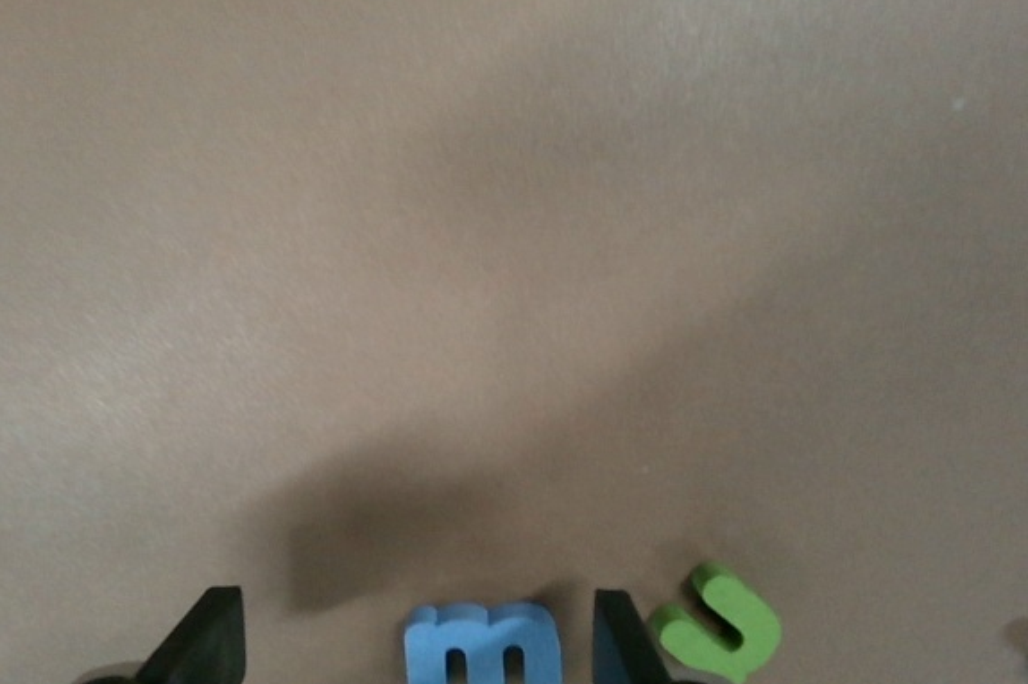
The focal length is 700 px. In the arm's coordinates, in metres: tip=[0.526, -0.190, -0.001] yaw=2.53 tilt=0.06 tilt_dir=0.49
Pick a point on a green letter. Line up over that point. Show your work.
Green letter: pixel (754, 629)
Spot straight below the gripper: (417, 637)
Error right in the image ≈ 0.078 m
Error up in the image ≈ 0.002 m
Image right, in the arm's axes = (cos(yaw), sin(yaw)) = (cos(2.53), sin(2.53)) = (-0.819, 0.574)
Image up, in the arm's axes = (-sin(yaw), cos(yaw)) = (-0.574, -0.819)
Move = error right * image right + error up * image up = 0.078 * (-0.819, 0.574) + 0.002 * (-0.574, -0.819) = (-0.065, 0.043) m
Target = tip + move = (0.526, -0.190) + (-0.065, 0.043) = (0.461, -0.147) m
Distance to move = sqrt((-0.065)^2 + 0.043^2) = 0.078 m
Lined up to begin with (within 0.02 m)? 0.078 >= 0.02, so no
